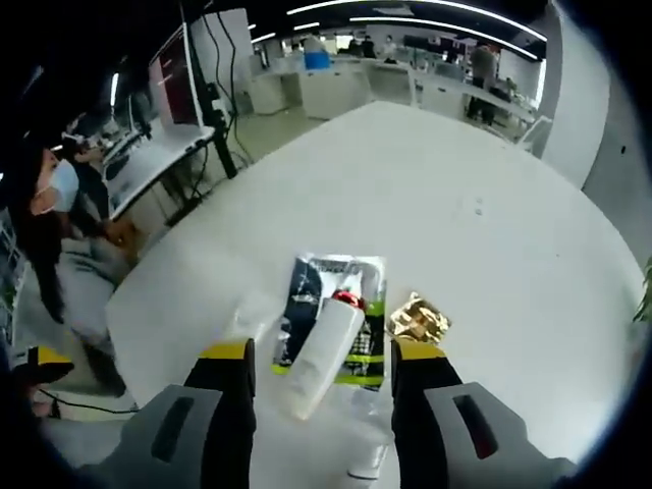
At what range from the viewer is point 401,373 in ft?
0.24

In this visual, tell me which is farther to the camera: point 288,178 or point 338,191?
point 288,178

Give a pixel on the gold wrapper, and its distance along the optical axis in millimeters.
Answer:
[419,320], 219 millimeters

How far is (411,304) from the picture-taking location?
23.4 cm

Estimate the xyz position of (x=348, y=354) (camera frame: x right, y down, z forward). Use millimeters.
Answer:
(28, 114, 206)

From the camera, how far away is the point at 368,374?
18.9cm

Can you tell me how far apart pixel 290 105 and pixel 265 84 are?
565 millimetres

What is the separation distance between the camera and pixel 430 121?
2.000ft

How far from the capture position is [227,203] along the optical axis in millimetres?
397

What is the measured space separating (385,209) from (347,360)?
0.781ft

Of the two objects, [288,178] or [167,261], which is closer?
[167,261]

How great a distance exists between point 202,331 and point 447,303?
315 mm

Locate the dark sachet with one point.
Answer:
[331,290]

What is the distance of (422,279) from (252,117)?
12.647ft

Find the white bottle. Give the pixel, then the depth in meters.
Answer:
(317,350), 0.179 meters

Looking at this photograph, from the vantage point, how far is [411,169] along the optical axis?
0.41 metres

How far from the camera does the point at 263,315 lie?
0.778ft

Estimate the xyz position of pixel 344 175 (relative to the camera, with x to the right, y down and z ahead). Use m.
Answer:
(0.044, -0.138, 0.409)

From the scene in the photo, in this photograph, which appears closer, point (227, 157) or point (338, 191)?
point (338, 191)

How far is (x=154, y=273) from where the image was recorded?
0.30m
